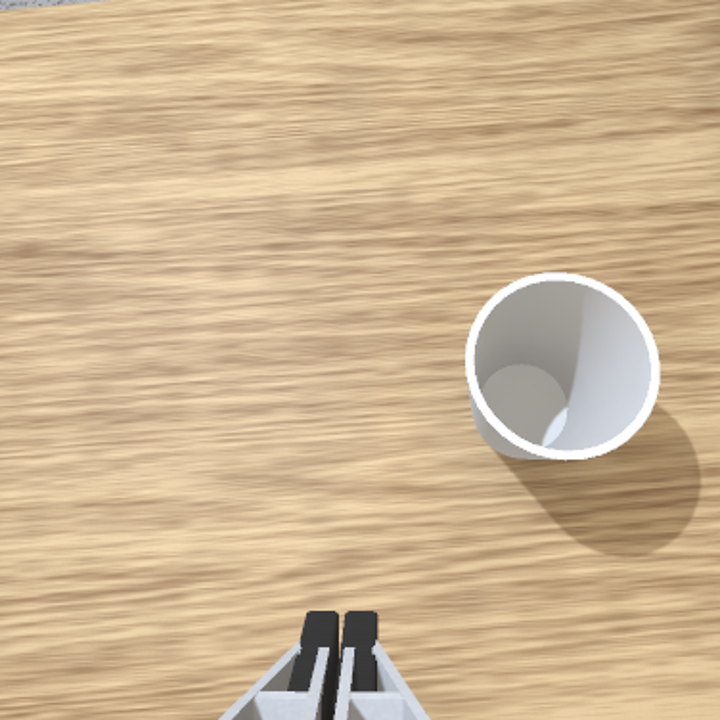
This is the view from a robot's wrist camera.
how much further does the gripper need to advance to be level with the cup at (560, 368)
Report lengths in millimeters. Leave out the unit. 188
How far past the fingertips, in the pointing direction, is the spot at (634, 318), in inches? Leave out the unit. 4.7
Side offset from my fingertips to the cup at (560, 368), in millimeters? 87 to the right
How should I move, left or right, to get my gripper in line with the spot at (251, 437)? left
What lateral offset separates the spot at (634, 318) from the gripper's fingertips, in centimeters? 9.5 to the right
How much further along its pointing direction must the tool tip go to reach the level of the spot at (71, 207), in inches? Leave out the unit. 9.5
